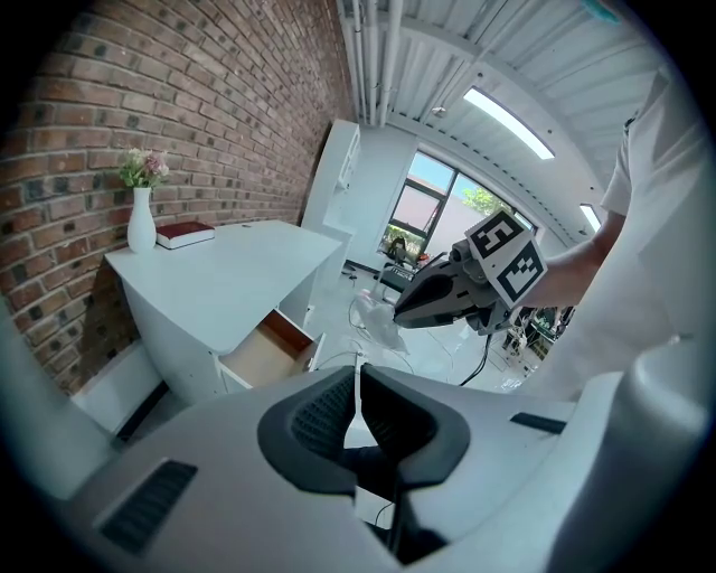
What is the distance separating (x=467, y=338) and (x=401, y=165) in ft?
9.96

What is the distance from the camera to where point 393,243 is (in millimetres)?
3230

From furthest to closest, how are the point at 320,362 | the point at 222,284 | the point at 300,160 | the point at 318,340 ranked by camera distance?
the point at 300,160 → the point at 320,362 → the point at 318,340 → the point at 222,284

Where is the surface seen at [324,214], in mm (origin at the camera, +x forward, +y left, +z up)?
(1867, 396, 820)

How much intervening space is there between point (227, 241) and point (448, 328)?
273.0 cm

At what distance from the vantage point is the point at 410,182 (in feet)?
9.33

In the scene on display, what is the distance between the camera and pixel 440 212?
298.0cm

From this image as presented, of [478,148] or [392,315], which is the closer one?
[392,315]

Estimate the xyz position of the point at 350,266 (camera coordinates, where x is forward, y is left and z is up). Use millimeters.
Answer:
(3113, 153, 327)

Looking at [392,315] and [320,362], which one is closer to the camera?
[392,315]

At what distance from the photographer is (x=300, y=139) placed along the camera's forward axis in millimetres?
1162

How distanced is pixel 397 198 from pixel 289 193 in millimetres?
1986

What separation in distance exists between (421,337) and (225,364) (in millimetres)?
1951

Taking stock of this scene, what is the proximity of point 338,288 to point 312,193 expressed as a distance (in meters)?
1.25

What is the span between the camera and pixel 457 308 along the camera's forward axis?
0.18m

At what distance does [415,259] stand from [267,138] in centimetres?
300.5

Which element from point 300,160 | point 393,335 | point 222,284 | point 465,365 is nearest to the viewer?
point 393,335

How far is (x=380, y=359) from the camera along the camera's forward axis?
141.8cm

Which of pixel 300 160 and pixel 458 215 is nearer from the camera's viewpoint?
pixel 300 160

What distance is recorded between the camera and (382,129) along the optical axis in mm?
2276

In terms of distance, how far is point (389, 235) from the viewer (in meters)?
3.21

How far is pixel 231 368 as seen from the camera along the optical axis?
42.1cm

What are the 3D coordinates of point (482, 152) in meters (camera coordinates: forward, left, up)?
(2.190, -2.249, 2.401)
